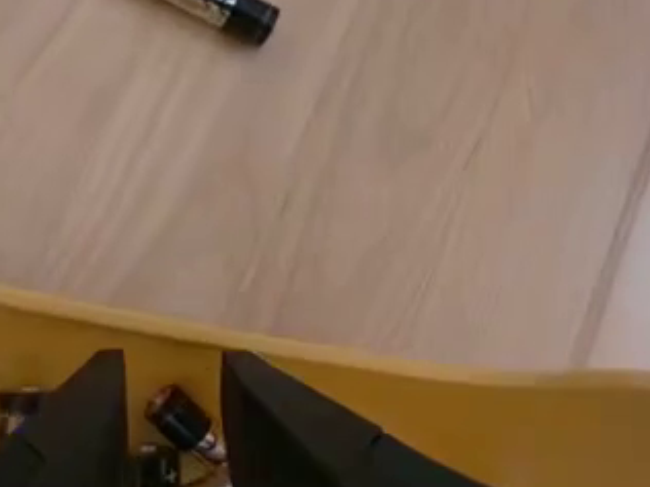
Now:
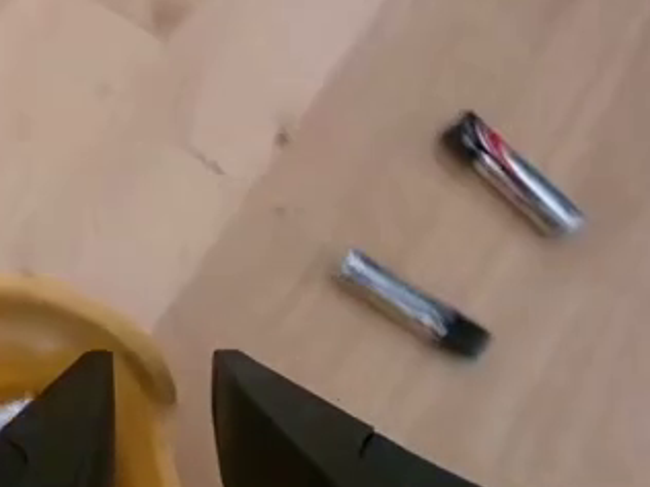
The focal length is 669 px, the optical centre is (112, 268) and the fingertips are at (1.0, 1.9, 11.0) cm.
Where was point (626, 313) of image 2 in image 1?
out of view
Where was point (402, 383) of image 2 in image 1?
[197, 79]
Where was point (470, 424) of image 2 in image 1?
[268, 121]
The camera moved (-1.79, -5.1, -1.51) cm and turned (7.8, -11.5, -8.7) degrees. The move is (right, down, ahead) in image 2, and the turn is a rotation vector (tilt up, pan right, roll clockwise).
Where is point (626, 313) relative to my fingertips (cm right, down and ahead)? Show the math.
Same point in image 1: out of view, so can't triangulate
Depth by eye: about 18.7 cm
Right of the camera: about 14.6 cm
Down from the camera: about 1.3 cm
From the fingertips = (right, down, depth) - fingertips = (14.6, 1.3, 18.7) - (1.0, 1.9, 11.0) = (13.6, -0.6, 7.7) cm
If I closed now, would that point be between the fingertips? no
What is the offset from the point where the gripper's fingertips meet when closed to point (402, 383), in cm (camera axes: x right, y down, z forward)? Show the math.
Same point in image 1: (197, 79)
Lens distortion: small
Corrected for the turn = (197, 79) rotated by (-7.8, 11.5, 8.7) degrees = (356, 193)
Shift in y = 193 - 383 = -190 px
Pixels from centre = 193 - 268 = -75 px
Depth = (focal length * move down - pixels from centre * move ahead) / shift = (669 * (-5.1) - (-75) * (-1.51)) / (-190) = (-3411.9 - 113.25) / (-190) = -3525.15 / (-190) = 18.6 cm
Right of the camera = (x - centre x) * depth / focal length = (402 - 112) * 18.6 / 669 = 8.1 cm
Down from the camera = (y - centre y) * depth / focal length = (383 - 268) * 18.6 / 669 = 3.2 cm
From the fingertips = (right, down, depth) - fingertips = (8.1, 3.2, 18.6) - (1.0, 1.9, 11.0) = (7.1, 1.3, 7.6) cm
If I closed now, would that point be between the fingertips? no
